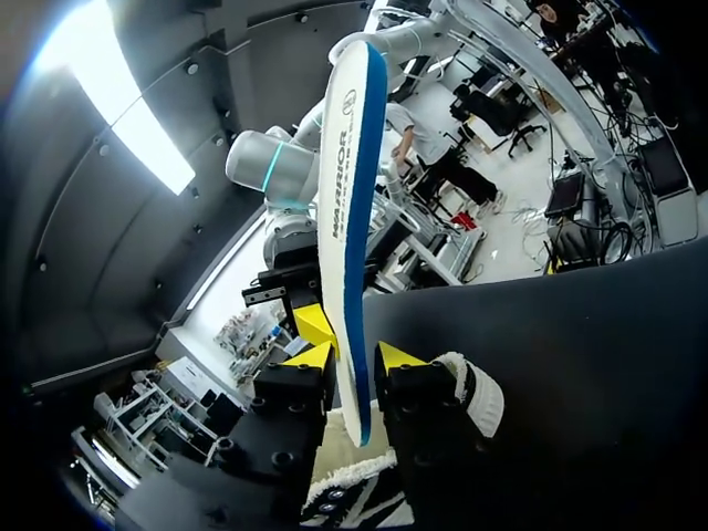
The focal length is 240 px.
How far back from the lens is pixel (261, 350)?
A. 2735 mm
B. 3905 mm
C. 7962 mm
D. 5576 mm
B. 3905 mm
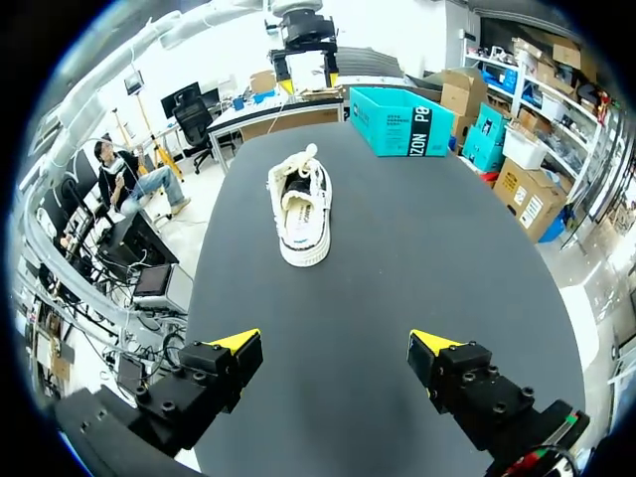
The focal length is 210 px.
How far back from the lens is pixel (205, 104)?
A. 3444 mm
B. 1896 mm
B. 1896 mm
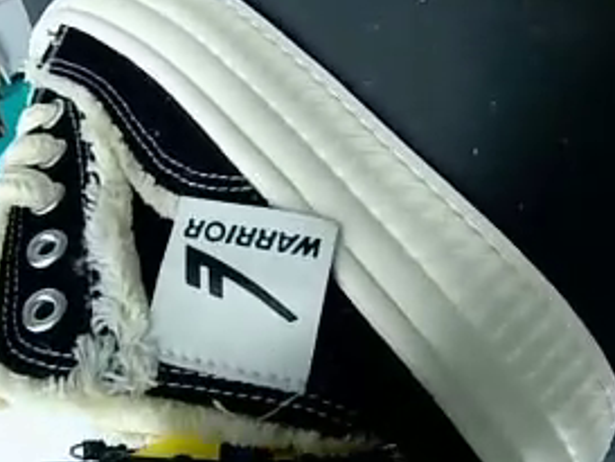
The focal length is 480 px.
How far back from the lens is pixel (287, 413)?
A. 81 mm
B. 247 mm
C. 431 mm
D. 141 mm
A. 81 mm
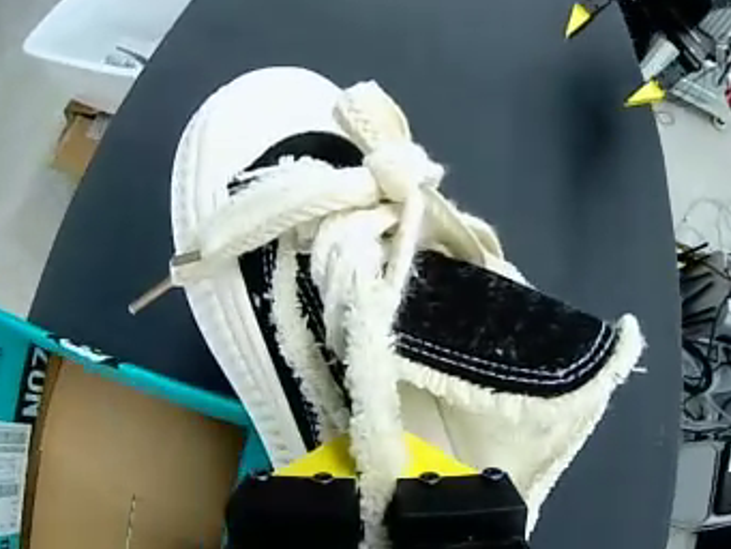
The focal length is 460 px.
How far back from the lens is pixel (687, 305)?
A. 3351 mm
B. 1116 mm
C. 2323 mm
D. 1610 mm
B. 1116 mm
